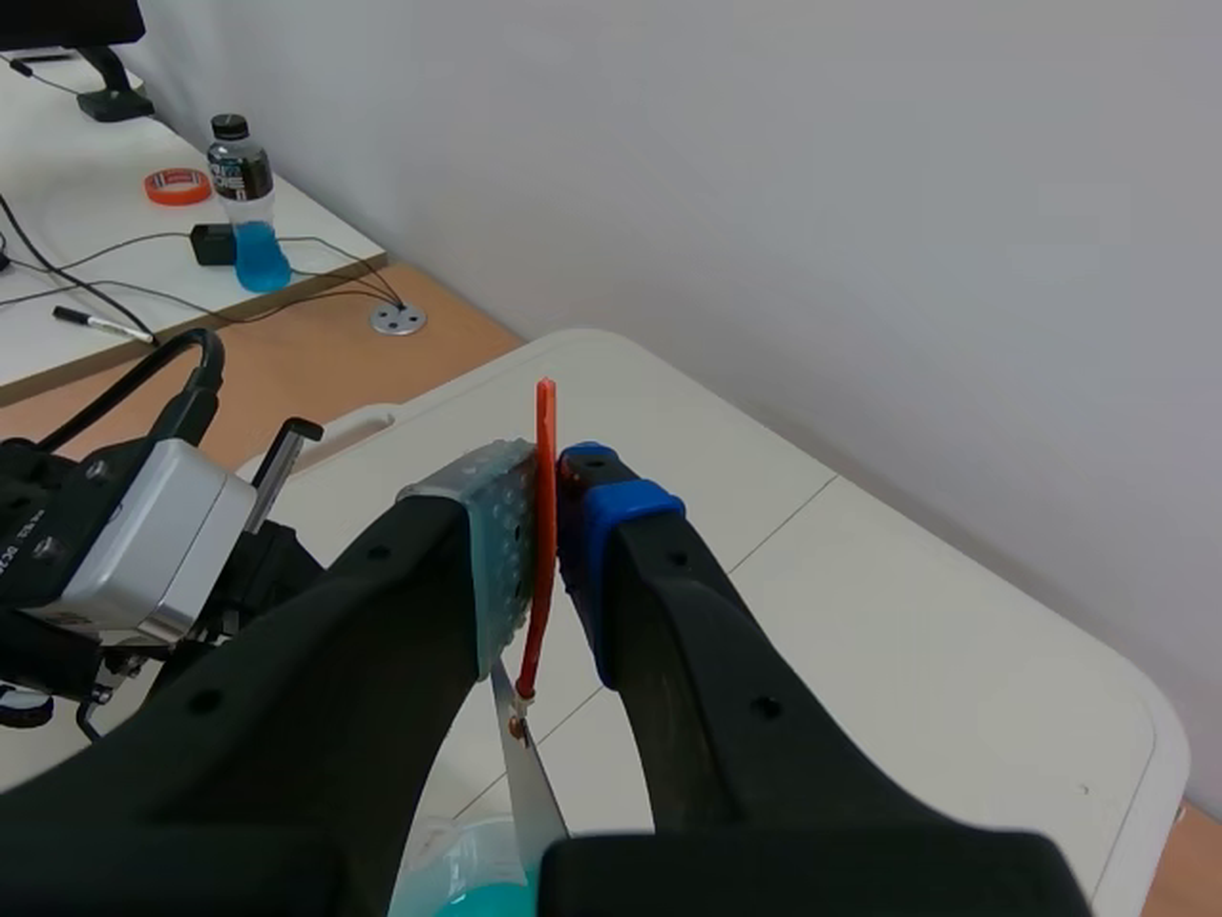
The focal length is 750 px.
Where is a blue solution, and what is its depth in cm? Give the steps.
Location: (264, 272)
Edges: (260, 221), (264, 290)
Apparent size = √((264 - 260)² + (290 - 221)²) = 69 px
Physical size ≈ 8.9 cm
Distance = focal length · physical size / apparent size = 750 · 8.9 / 69 = 96.7 cm
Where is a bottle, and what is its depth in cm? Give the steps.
Location: (239, 163)
Edges: (230, 115), (265, 291)
Apparent size = √((265 - 230)² + (291 - 115)²) = 179 px
Physical size ≈ 22.2 cm
Distance = focal length · physical size / apparent size = 750 · 22.2 / 179 = 93.0 cm
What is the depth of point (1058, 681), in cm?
47.3
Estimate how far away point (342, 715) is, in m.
0.074
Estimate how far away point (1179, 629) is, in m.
0.593
